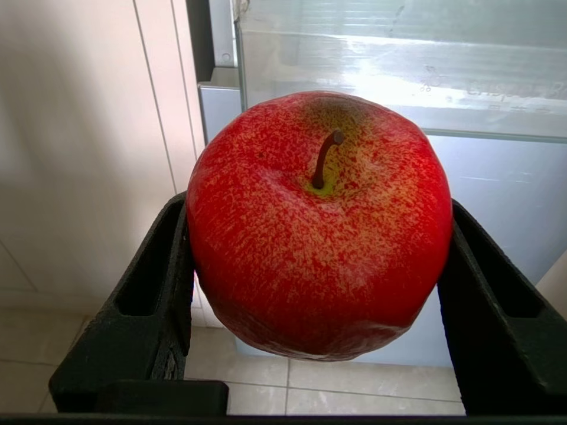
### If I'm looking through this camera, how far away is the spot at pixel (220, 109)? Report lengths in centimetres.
roughly 50.7 centimetres

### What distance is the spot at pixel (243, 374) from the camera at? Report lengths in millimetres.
roughly 990 millimetres

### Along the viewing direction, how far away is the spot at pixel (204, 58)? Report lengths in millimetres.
roughly 556 millimetres

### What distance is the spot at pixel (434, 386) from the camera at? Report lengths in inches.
roughly 37.9 inches

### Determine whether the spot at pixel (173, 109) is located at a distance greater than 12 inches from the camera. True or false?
true

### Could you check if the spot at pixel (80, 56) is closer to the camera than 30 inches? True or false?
true

